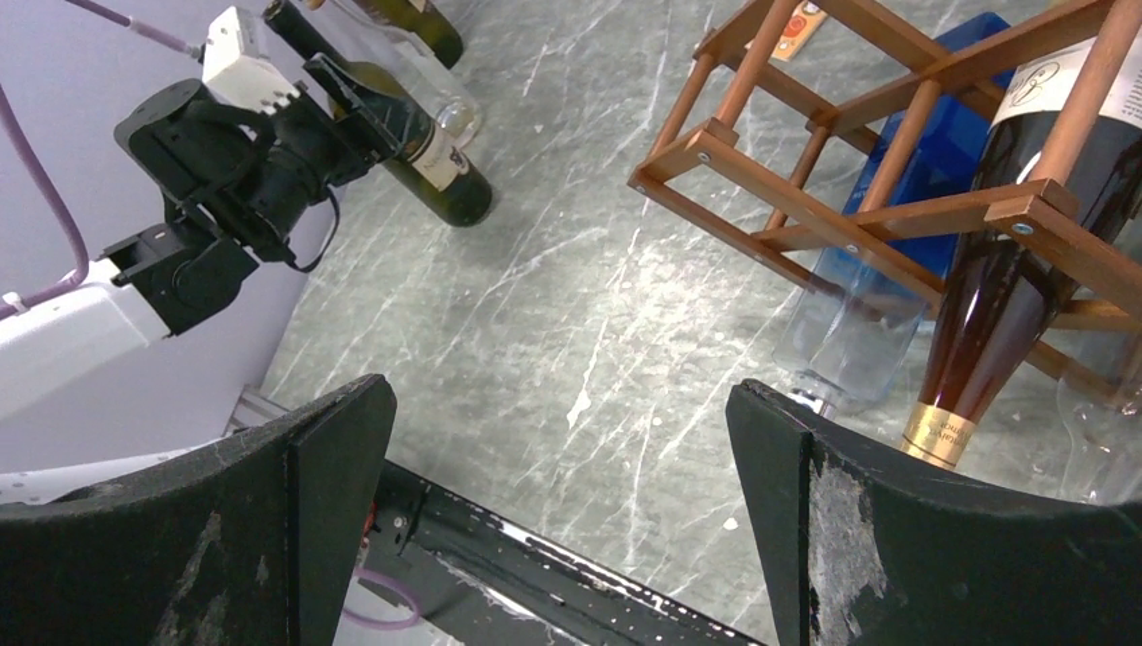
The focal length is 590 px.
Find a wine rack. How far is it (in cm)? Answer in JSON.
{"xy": [1029, 209], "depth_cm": 23.1}
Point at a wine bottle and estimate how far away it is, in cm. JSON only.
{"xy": [1009, 292], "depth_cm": 30.1}
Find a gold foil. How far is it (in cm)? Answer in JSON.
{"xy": [937, 431], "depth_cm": 30.5}
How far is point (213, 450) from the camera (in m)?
0.097
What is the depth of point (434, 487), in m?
0.614
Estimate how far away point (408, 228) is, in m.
0.772
